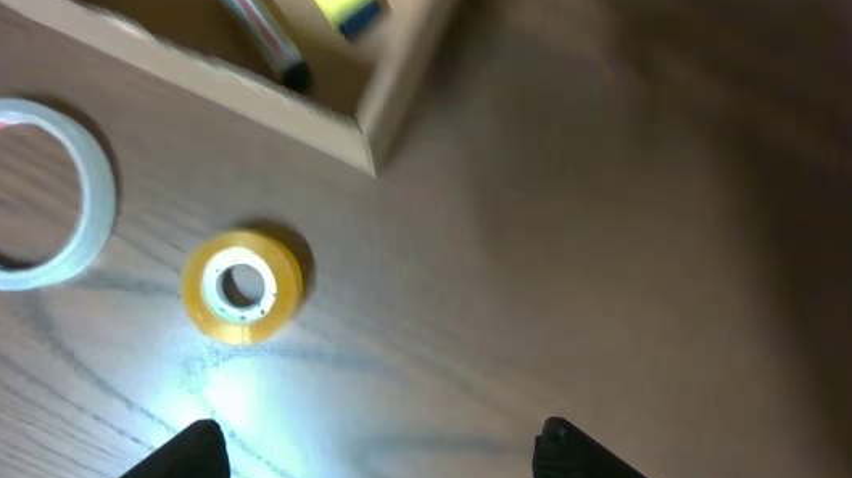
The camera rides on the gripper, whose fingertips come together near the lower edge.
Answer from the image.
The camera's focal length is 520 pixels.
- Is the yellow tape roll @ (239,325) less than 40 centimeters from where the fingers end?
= yes
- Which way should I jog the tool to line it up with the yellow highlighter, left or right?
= left
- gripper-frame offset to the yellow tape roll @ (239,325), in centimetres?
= left 6.8 / down 5.8 / forward 14.5
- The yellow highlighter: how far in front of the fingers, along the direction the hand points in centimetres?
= 20.0
